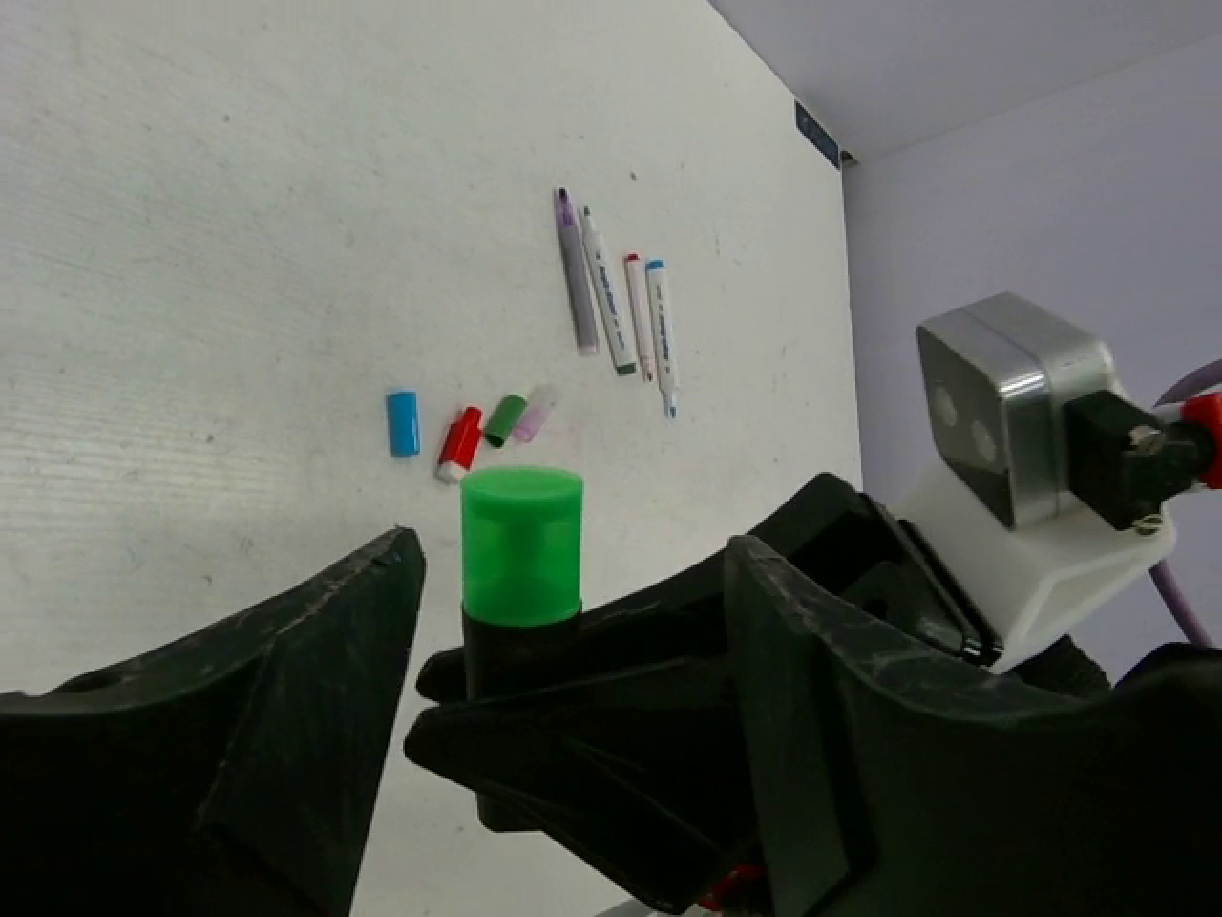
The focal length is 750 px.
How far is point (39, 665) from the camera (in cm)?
24.8
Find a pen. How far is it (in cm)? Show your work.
Position in the image: (596, 253)
Endpoints: (583, 209), (628, 373)
Size in the image = √((628 − 583)² + (373 − 209)²) = 170 px
True size ≈ 11.0 cm
Distance = focal length × true size ÷ size in the image = 750 × 11.0 ÷ 170 = 48.5 cm
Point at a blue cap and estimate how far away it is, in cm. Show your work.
Position in the image: (401, 405)
Endpoints: (401, 392), (405, 455)
Size in the image = √((405 − 401)² + (455 − 392)²) = 63 px
True size ≈ 3.0 cm
Distance = focal length × true size ÷ size in the image = 750 × 3.0 ÷ 63 = 35.7 cm
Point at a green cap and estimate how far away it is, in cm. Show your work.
Position in the image: (520, 511)
Endpoints: (522, 467), (522, 625)
Size in the image = 625 − 467 = 158 px
True size ≈ 3.5 cm
Distance = focal length × true size ÷ size in the image = 750 × 3.5 ÷ 158 = 16.6 cm
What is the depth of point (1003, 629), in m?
0.160
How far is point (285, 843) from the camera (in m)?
0.089
